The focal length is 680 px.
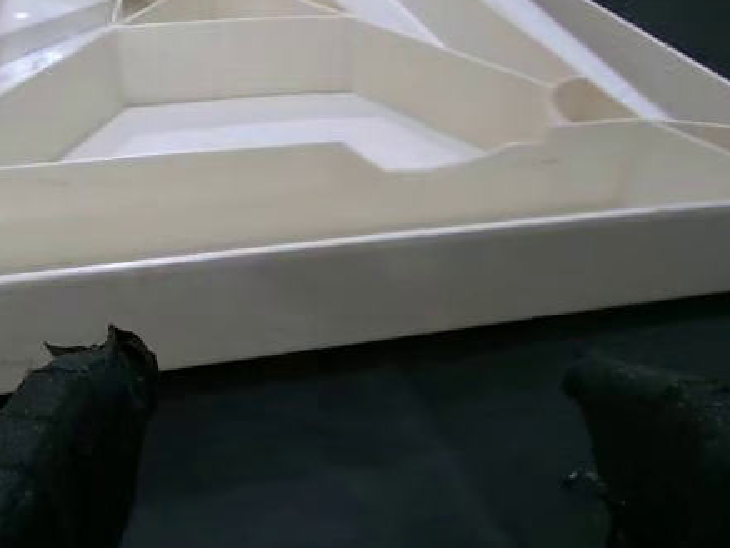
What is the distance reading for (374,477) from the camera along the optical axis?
5.97 inches

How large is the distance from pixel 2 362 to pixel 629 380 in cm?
12.1

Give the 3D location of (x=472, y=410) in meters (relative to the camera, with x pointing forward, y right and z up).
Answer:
(0.168, 0.026, -0.034)

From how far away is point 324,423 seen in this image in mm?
161

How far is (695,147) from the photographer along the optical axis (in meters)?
0.201

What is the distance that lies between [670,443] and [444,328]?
0.095m

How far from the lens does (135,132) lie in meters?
0.239

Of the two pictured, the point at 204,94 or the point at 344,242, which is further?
the point at 204,94

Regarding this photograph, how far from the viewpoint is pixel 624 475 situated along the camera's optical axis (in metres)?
0.089

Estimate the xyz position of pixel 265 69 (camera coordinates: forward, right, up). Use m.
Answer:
(0.267, -0.039, 0.080)

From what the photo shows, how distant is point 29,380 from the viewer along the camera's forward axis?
76 millimetres

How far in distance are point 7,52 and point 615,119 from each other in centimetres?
22.9

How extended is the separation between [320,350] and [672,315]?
0.100 metres

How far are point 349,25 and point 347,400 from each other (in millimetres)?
162

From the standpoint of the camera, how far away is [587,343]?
7.02 inches

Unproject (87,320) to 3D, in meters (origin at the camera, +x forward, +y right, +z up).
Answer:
(0.141, -0.058, -0.010)

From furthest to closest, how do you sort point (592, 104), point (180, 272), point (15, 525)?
point (592, 104), point (180, 272), point (15, 525)

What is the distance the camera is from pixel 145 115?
0.257 metres

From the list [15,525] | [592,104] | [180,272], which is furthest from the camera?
[592,104]

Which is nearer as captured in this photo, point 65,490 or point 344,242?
point 65,490

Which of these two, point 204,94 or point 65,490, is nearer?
point 65,490

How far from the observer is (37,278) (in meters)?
0.136

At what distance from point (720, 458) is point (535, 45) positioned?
0.219 m
